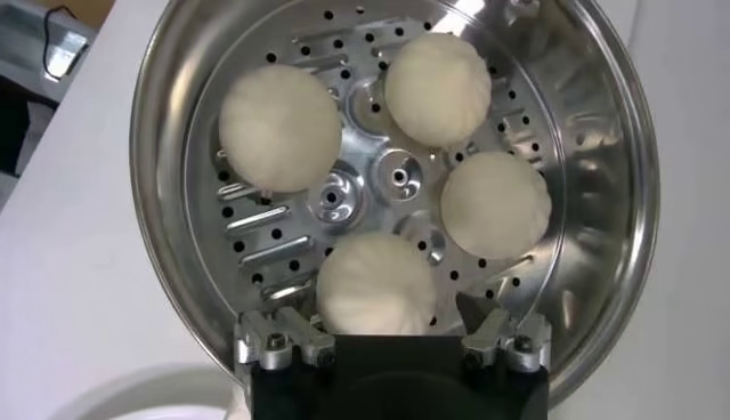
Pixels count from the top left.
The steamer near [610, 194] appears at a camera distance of 0.262 m.
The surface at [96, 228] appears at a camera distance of 0.345 m.
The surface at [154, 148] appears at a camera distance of 0.175 m.
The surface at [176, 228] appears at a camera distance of 0.191 m.
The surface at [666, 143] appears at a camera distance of 0.524 m.
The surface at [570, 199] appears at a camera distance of 0.297 m.
